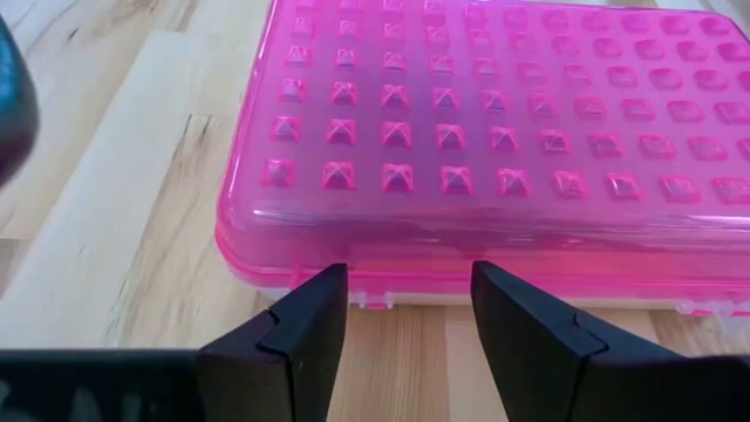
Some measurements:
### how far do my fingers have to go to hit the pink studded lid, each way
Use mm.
33 mm to the right, 38 mm up, 25 mm forward

